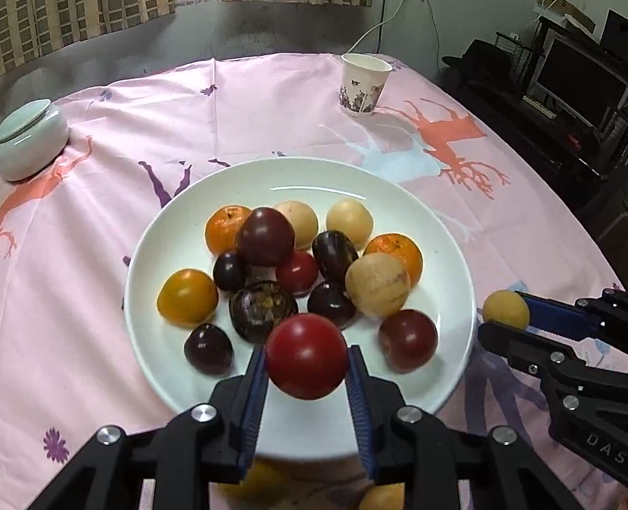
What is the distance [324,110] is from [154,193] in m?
0.271

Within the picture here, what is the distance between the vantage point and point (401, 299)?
0.194 meters

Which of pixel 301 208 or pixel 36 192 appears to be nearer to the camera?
pixel 301 208

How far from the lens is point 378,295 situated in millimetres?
192

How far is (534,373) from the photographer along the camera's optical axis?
113mm

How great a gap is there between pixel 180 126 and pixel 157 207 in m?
0.166

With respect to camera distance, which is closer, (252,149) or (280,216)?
(280,216)

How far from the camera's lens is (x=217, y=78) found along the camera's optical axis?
0.482 metres

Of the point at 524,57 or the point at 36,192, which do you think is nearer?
the point at 36,192

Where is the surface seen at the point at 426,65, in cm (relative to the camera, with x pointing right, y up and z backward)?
(48.2, 81.3, -113.2)

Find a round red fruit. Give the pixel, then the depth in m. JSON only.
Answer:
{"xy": [306, 356], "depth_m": 0.104}

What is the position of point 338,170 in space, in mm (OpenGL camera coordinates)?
(23, 81, -300)

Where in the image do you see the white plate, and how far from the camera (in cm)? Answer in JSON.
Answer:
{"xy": [441, 275], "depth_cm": 24.7}

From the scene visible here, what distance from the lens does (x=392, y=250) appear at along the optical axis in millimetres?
224

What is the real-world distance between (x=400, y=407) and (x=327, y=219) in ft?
0.634

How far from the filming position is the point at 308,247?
0.835ft

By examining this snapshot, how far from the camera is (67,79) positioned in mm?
725

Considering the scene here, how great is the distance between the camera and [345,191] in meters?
0.299

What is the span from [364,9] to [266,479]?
1.279 m
